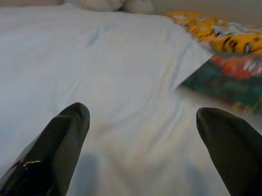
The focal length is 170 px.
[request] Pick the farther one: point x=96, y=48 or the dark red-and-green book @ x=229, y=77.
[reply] Point x=96, y=48.
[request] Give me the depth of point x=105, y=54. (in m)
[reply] 0.296 m.
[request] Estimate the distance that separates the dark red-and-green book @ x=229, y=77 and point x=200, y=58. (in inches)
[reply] 4.3 in.
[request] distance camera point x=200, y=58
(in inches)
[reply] 12.8 in.
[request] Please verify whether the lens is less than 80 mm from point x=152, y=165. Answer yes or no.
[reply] No.
